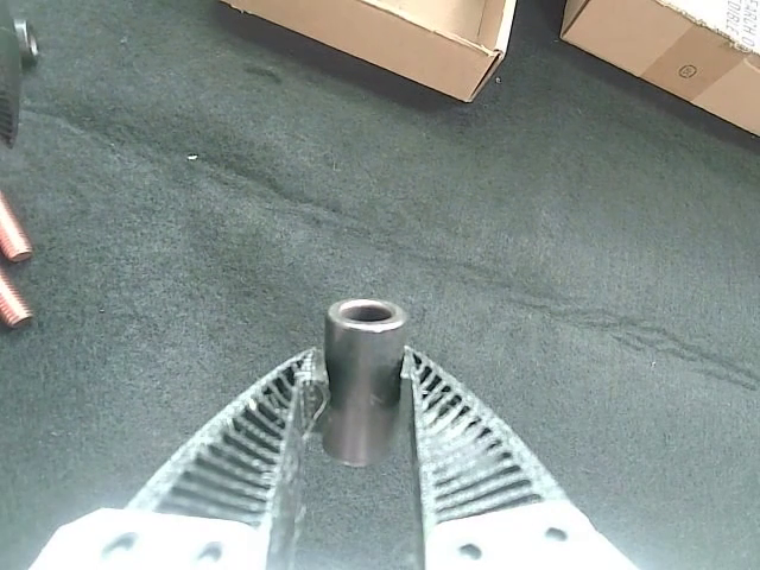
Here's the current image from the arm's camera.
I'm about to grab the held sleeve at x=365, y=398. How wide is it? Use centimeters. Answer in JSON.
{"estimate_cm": 1.6}

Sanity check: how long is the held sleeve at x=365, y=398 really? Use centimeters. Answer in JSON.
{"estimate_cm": 4.0}

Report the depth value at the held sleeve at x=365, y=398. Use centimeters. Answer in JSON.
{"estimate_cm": 12.1}

